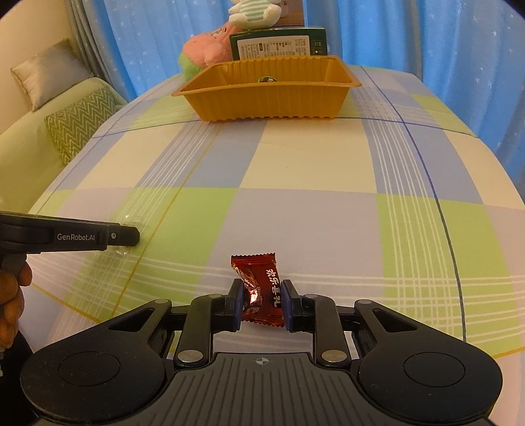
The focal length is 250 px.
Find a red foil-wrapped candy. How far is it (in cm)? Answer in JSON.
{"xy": [261, 288], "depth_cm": 13.9}
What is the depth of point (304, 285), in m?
0.18
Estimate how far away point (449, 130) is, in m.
0.31
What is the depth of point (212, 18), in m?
0.67
